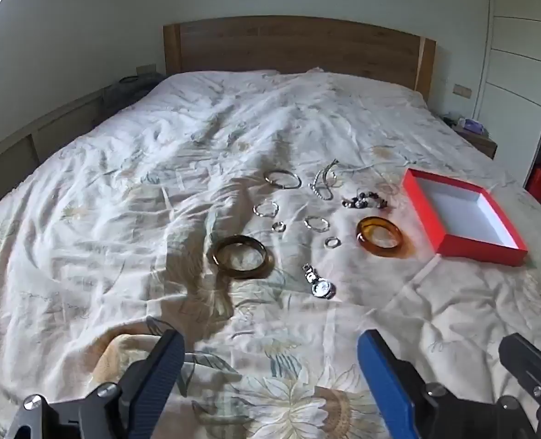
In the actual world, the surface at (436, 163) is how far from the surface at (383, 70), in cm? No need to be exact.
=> approx 136 centimeters
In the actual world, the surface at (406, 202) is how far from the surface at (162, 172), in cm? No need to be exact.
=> approx 47 centimeters
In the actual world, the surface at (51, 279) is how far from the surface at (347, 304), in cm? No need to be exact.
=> approx 39 centimeters
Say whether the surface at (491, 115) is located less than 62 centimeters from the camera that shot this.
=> nope
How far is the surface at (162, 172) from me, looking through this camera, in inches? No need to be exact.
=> That's 21 inches.
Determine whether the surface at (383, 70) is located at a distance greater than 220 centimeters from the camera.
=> nope
